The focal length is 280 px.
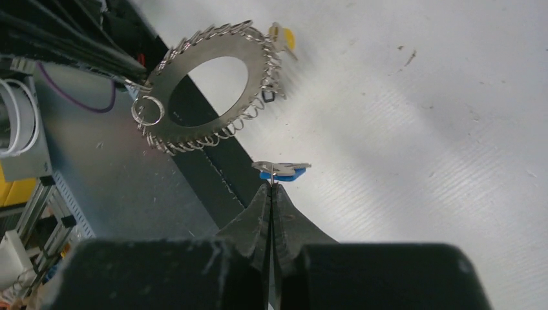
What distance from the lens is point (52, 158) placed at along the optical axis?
0.687 m

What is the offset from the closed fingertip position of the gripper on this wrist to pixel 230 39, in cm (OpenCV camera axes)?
(-3.6, -11.7, 8.5)

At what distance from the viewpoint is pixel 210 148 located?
0.446 m

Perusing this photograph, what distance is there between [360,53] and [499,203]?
0.704 ft

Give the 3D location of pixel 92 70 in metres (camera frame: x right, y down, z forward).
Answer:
(-0.121, -0.058, 0.183)

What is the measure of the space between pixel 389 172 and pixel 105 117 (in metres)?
0.548

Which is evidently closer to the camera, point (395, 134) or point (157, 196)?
point (395, 134)

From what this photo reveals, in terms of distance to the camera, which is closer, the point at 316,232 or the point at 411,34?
the point at 316,232

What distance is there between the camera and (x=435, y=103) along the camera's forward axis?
29.4 cm

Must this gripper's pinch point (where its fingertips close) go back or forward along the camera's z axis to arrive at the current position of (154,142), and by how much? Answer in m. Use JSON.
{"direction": "forward", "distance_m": 0.108}

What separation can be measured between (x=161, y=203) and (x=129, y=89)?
223 mm

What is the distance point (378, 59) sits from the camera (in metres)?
0.314

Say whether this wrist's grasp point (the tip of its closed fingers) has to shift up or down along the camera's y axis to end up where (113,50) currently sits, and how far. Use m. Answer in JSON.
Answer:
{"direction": "up", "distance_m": 0.091}

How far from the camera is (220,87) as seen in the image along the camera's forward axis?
0.420m

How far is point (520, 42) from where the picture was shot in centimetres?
25.7

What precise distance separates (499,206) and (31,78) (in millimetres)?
909

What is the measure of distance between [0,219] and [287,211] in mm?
1423

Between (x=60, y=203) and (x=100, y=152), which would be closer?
(x=100, y=152)

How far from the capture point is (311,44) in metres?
0.348

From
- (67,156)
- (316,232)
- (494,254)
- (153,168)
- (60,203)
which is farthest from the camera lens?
(60,203)

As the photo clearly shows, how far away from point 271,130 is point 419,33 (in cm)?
20.7

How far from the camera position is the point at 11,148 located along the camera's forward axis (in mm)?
634

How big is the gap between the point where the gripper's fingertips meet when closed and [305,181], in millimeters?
227

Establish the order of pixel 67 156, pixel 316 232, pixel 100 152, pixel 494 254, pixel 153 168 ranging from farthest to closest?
pixel 67 156, pixel 100 152, pixel 153 168, pixel 494 254, pixel 316 232

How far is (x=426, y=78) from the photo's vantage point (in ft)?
0.966

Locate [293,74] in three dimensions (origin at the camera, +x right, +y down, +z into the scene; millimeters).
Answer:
(24, -108, 364)

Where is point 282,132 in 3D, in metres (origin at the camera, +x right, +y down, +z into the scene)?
(0.010, -0.034, 0.380)
